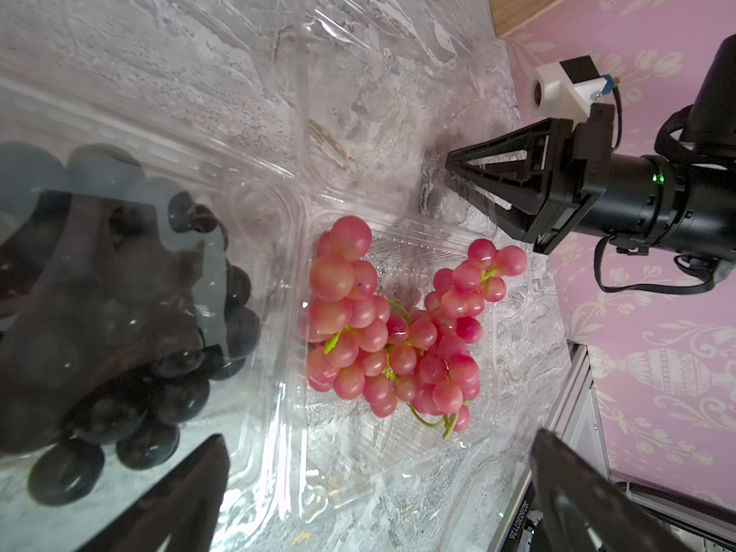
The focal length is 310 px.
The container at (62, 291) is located 9.7 centimeters from the end effector's fingertips.
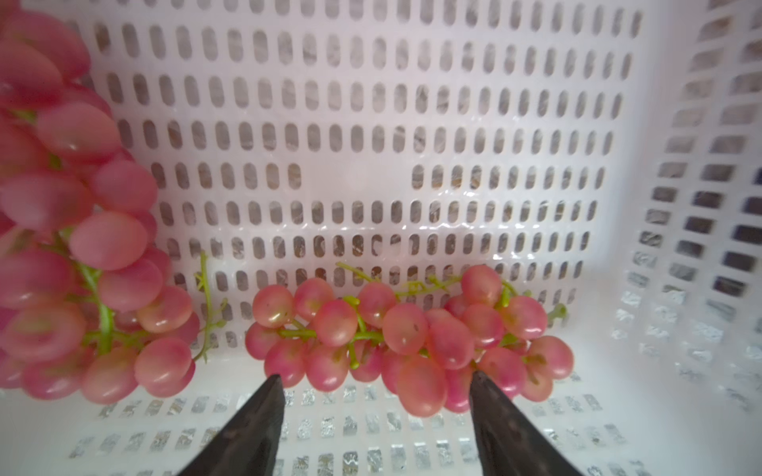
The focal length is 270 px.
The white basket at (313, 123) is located 10.1 centimeters from the end effector's fingertips.
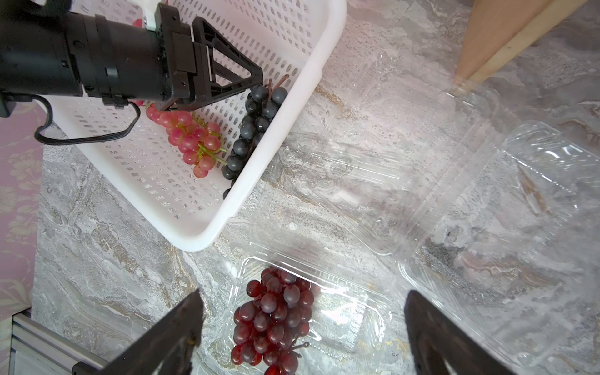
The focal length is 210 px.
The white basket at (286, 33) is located 27.6 centimeters from the end effector's fingertips.
